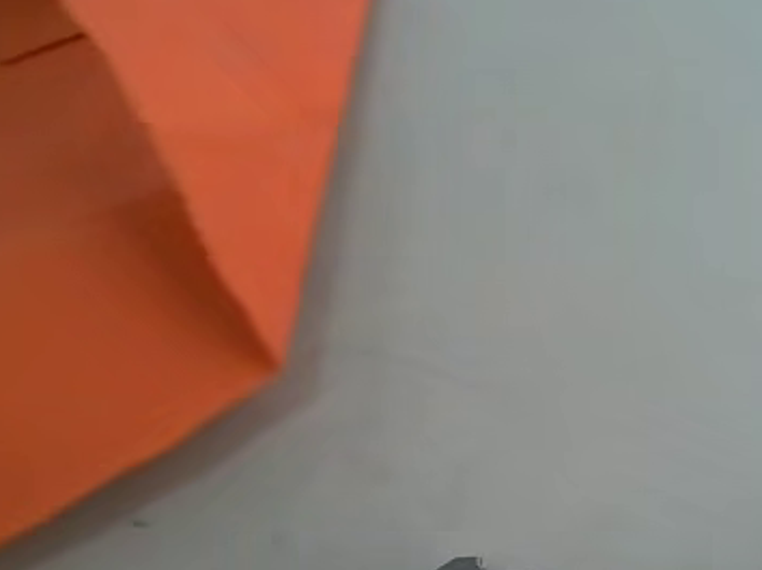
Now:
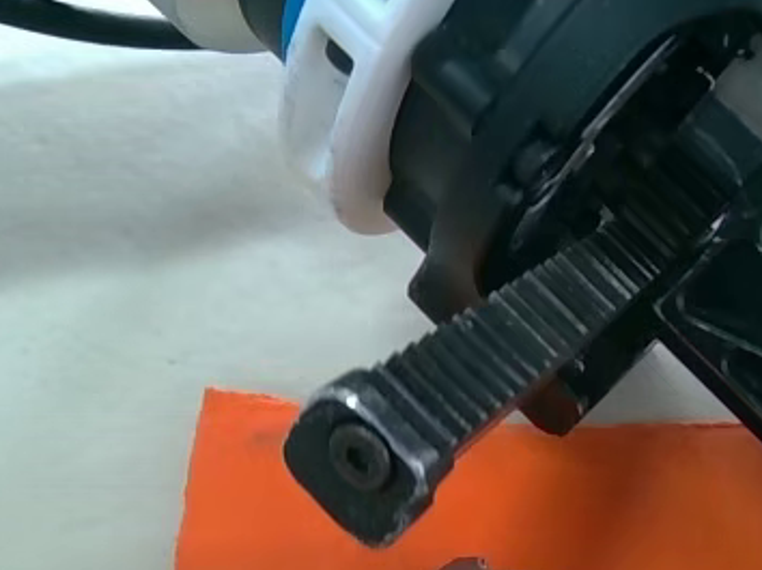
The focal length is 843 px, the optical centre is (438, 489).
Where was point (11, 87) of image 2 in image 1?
out of view
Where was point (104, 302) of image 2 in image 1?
out of view
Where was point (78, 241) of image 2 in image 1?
out of view
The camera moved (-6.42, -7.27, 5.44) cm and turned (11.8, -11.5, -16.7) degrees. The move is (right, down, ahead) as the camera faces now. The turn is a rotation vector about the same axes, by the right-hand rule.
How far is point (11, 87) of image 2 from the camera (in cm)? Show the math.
In image 1: out of view, so can't triangulate
Estimated depth ≈ 17.6 cm
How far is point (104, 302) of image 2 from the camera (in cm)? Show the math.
In image 1: out of view, so can't triangulate
Estimated depth ≈ 14.8 cm
